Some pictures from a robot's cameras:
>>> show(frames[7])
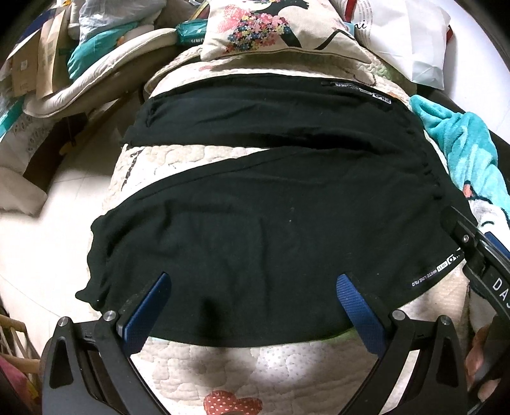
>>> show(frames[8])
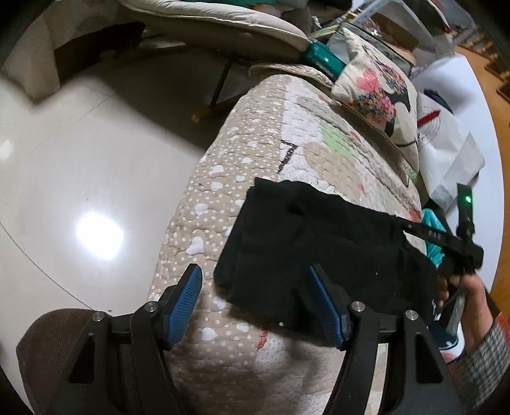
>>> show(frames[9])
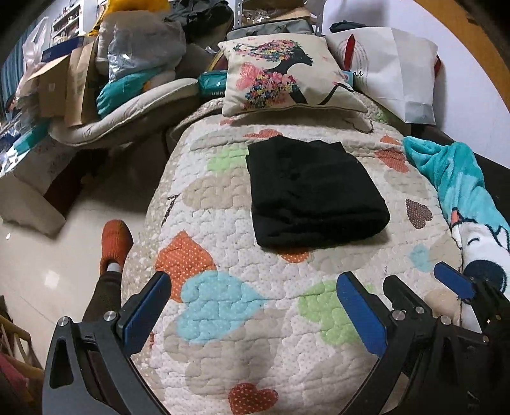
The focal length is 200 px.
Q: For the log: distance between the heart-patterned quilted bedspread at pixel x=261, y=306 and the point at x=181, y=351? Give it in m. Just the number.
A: 0.10
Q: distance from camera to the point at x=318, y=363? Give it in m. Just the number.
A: 0.15
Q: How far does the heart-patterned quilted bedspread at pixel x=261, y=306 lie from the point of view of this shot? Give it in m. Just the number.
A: 0.20
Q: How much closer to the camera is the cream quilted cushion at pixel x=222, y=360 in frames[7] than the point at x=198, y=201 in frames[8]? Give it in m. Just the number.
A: 0.07
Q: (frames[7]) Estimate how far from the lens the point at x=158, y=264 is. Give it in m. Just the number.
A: 0.15
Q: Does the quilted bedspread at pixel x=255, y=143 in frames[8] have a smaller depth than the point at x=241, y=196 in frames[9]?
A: yes
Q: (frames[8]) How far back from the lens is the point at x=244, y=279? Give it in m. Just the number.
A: 0.13
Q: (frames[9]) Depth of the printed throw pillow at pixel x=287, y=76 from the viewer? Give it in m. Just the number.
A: 0.39
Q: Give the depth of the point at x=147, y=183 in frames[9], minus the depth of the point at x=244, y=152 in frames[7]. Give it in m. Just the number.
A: 0.65
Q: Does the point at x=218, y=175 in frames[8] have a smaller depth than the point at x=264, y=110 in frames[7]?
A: yes
